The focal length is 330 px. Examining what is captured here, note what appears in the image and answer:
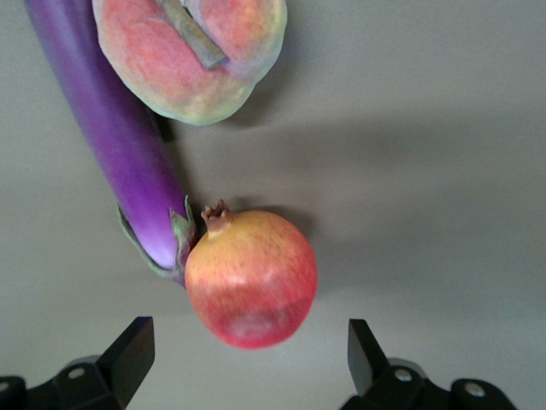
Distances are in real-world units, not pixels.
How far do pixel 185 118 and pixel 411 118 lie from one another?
0.13 meters

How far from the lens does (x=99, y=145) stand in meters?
0.17

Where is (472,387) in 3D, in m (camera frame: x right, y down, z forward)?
(0.058, 0.053, 0.095)

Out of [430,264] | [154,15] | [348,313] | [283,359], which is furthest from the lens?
[283,359]

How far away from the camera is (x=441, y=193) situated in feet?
0.68

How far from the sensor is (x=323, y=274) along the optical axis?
0.784 feet

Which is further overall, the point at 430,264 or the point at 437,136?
the point at 430,264

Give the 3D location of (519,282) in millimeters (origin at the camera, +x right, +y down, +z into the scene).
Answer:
(172, 54, 227)

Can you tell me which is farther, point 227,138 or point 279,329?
point 227,138

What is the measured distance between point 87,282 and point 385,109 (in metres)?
0.25

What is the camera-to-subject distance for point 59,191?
22.6 cm

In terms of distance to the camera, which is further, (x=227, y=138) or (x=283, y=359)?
(x=283, y=359)

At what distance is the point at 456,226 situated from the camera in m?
0.21

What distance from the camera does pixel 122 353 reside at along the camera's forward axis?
11.9 centimetres

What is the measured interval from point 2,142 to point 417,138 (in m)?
0.26

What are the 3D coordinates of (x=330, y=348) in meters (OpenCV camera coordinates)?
(0.047, 0.117, 0.267)

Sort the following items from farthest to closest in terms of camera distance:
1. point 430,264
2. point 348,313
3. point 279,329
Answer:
point 348,313, point 430,264, point 279,329

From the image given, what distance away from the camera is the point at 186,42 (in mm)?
120

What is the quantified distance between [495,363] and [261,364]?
0.615ft

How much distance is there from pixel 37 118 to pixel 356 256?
0.743 ft

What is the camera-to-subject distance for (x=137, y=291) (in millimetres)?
257

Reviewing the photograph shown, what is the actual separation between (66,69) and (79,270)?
0.16 metres

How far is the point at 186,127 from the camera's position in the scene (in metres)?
0.20
